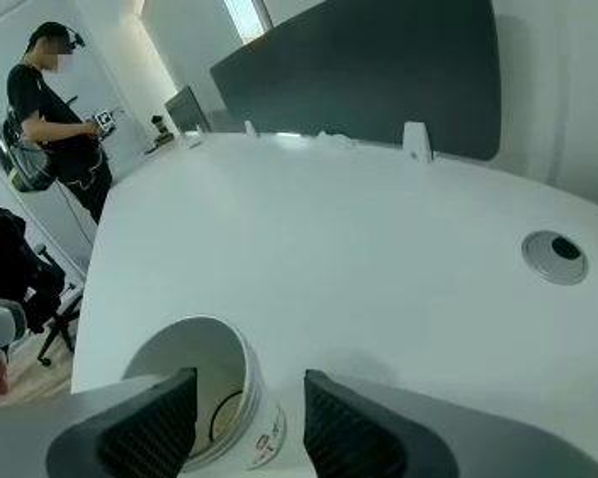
Q1. How far off is the person at pixel <55, 123> from whoever took this picture in mm? Leave out the unit.
A1. 806

Q2. The dark divider panel at pixel <377, 65> nearer to the lens than the bench at pixel <377, 254>? (yes/no)
A2. No

Q3. What distance separates the spot at <425, 318> from the camera in mm? Leave out the unit.
A3. 202

Q4. Can you tell how far the spot at <320, 339> is from the camera in mm? Leave out the unit.
A4. 215

Q5. Distance from the bench at pixel <377, 254> to the spot at <97, 199> in mm? Leave out the unit.
A5. 1363

Q6. Checking: how far is the spot at <46, 48> from my camera right now in mm? Leave out the unit.
A6. 711

Q7. Going by depth from the camera, is the spot at <97, 199> the nearer one relative to the spot at <104, 97>? (yes/no)
A7. Yes

Q8. Please determine how far apart the person at pixel <55, 123> and the dark divider panel at pixel <377, 65> are. [mm] Leave out the unit.
A8. 1346

